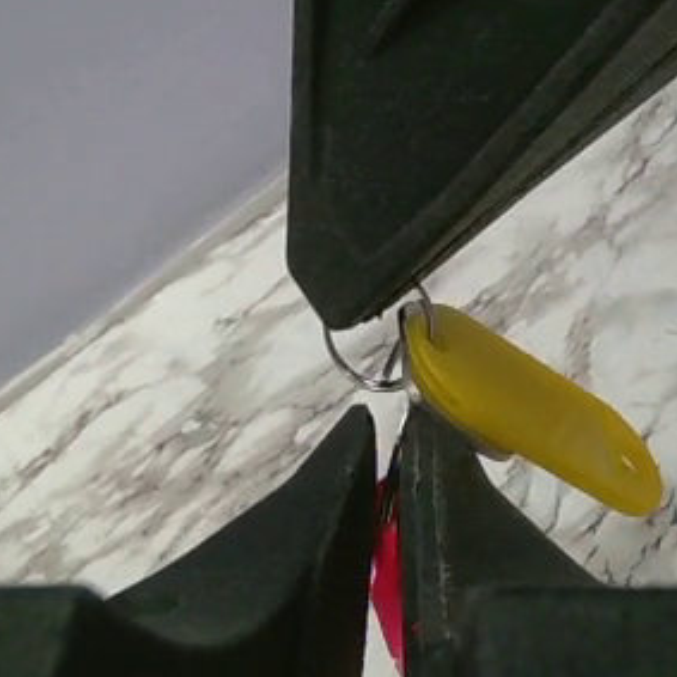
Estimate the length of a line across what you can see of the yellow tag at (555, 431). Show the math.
True span ~ 4.7 cm
Edge pixels: (405, 336), (661, 499)
Span in pixels = sqrt((661 - 405)**2 + (499 - 336)**2) = 303 px
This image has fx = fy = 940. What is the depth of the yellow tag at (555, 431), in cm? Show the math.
Depth = focal length * true span / span in pixels = 940 * 4.7 / 303 = 14.6 cm
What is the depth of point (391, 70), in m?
0.111
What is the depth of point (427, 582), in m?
0.079
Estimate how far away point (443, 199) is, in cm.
11.2
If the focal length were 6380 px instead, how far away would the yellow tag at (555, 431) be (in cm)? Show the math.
Depth = focal length * true span / span in pixels = 6380 * 4.7 / 303 = 99.0 cm
